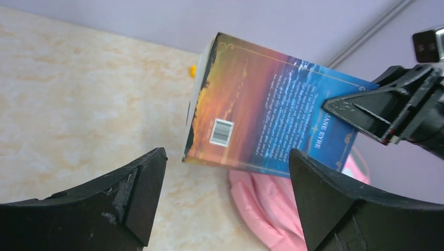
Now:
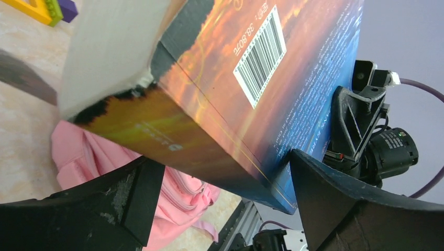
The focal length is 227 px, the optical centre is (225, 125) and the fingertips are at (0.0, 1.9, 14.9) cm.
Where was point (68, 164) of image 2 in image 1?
[237, 183]
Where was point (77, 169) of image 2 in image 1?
[242, 185]
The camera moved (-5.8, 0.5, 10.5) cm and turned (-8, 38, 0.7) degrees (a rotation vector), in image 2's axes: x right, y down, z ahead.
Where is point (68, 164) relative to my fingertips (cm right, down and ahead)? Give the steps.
In image 1: (237, 183)
Lens distortion: small
Without the rotation = (237, 183) rotated by (8, -38, -0.7) degrees = (69, 159)
Shift in y = 159 - 164 = -5 px, too small to triangulate
Depth by eye: about 29.1 cm
Right of the camera: about -20.4 cm
Down from the camera: about 5.1 cm
From the fingertips = (right, down, depth) - fingertips = (-20.4, 5.1, 29.1) - (0.0, 1.9, 14.9) = (-20.4, 3.2, 14.2) cm
Between the fingers? no
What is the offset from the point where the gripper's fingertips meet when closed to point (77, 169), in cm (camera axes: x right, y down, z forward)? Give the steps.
In image 1: (242, 185)
Lens distortion: small
Without the rotation = (242, 185) rotated by (8, -38, -0.7) degrees = (76, 160)
Shift in y = 160 - 169 = -9 px, too small to triangulate
Depth by eye: about 29.0 cm
Right of the camera: about -19.2 cm
Down from the camera: about 5.7 cm
From the fingertips = (right, down, depth) - fingertips = (-19.2, 5.7, 29.0) - (0.0, 1.9, 14.9) = (-19.2, 3.8, 14.1) cm
Between the fingers? no
